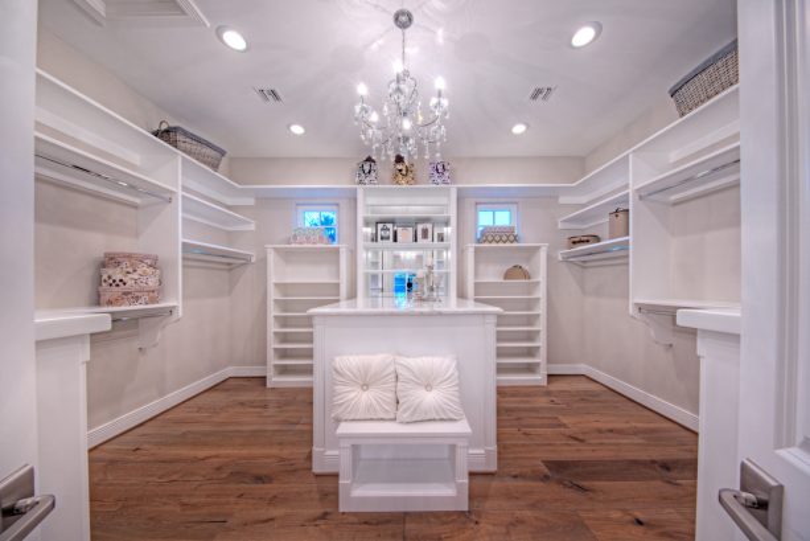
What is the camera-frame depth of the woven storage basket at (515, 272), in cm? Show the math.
Edge pixels: (503, 275), (530, 275)
Real size parallel to the image plane: about 35.0 cm
Apparent size = 530 - 503 = 27 px
Focal length: about 300 px
Distance = focal length * real size / apparent size = 300 * 35.0 / 27 = 388.9 cm
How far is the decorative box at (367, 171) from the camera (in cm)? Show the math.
Edge pixels: (368, 155), (368, 185)
Real size parallel to the image plane: about 36.3 cm
Apparent size = 185 - 155 = 30 px
Distance = focal length * real size / apparent size = 300 * 36.3 / 30 = 363.0 cm
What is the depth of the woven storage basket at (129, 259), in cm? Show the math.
Edge pixels: (101, 259), (158, 259)
Real size parallel to the image plane: about 39.7 cm
Apparent size = 158 - 101 = 57 px
Distance = focal length * real size / apparent size = 300 * 39.7 / 57 = 208.9 cm
